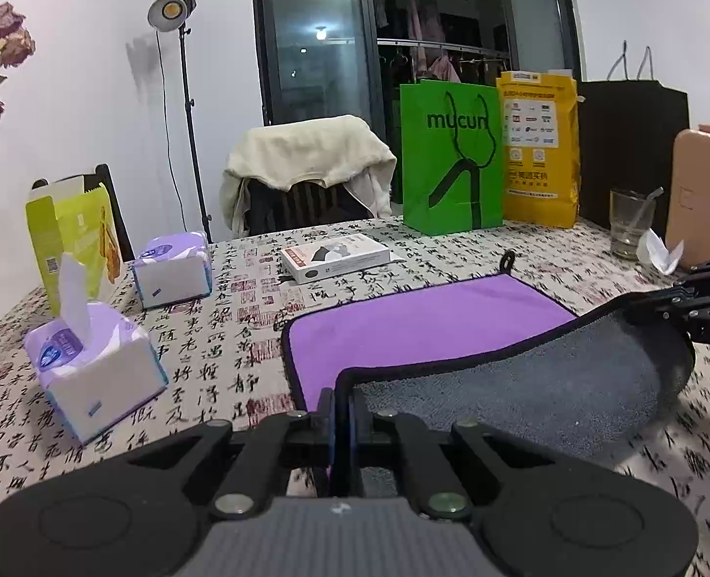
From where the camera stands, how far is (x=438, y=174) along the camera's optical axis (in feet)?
1.928

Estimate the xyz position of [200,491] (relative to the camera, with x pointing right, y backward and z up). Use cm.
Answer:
(-3.3, -6.4, -4.3)

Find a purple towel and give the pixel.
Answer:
(423, 319)

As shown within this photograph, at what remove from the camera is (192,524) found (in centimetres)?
4.7

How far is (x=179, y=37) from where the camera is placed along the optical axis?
125.8cm

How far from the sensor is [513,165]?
25.04 inches

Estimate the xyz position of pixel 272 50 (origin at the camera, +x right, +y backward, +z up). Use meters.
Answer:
(-0.442, -1.672, 1.326)

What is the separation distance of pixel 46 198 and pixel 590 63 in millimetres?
3195

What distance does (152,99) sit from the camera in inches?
52.66

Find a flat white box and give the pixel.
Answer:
[335, 258]

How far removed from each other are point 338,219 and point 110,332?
1.261 m

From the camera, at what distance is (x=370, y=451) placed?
0.288 feet

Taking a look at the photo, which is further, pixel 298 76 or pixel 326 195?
pixel 298 76

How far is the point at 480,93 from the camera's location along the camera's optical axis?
550 mm

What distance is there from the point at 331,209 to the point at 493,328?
1.187 meters

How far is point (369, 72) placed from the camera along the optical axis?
6.098 ft

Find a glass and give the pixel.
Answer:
[631, 224]

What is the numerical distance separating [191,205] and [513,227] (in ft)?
4.727

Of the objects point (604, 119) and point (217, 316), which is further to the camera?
point (604, 119)

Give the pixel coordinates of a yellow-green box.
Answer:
(76,241)
